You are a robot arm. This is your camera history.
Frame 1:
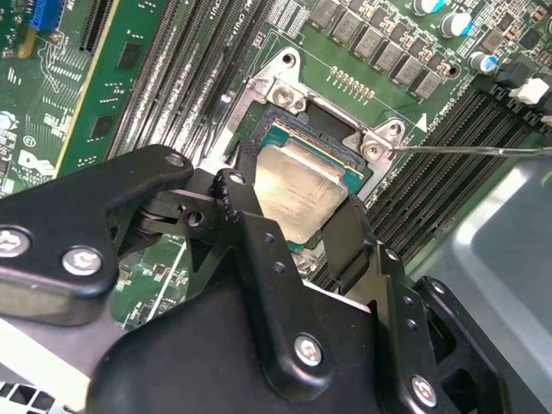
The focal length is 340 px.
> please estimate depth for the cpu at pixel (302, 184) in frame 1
Roughly 5.6 in
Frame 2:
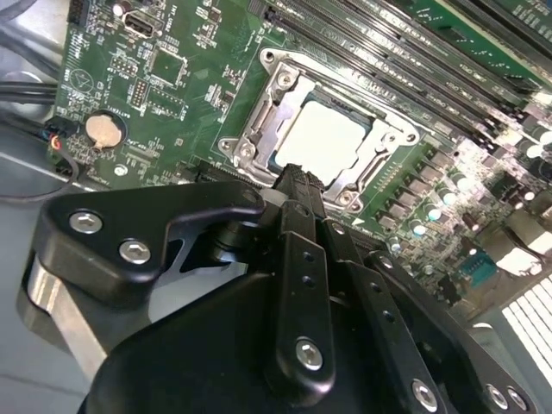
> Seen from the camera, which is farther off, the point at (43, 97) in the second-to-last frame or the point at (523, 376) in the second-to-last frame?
The point at (43, 97) in the second-to-last frame
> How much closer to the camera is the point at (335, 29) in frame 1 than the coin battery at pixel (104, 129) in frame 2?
2.6 in
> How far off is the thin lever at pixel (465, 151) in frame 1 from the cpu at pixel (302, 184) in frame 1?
Roughly 2.4 in
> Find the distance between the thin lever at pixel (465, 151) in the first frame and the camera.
Roughly 4.6 in
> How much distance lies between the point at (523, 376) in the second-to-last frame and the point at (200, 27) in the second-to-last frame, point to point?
Roughly 7.0 in
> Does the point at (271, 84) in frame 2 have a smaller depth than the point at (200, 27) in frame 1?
No
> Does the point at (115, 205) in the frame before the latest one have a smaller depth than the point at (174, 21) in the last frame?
Yes
